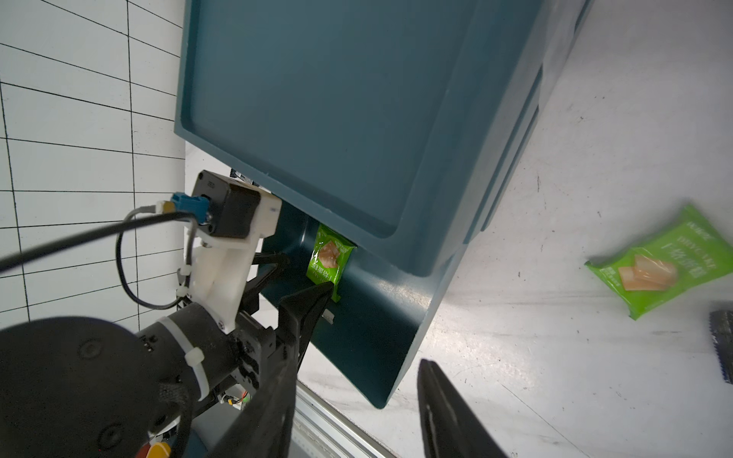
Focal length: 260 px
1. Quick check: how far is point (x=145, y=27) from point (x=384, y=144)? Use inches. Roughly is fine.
29 inches.
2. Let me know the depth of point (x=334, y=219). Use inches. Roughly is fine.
4 inches.
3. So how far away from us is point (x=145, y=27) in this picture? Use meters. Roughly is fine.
0.54 meters.
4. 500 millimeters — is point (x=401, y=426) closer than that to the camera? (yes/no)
Yes.
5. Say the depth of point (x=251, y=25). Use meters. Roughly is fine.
0.12 meters.
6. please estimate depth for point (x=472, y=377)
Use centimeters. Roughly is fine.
30 centimeters.
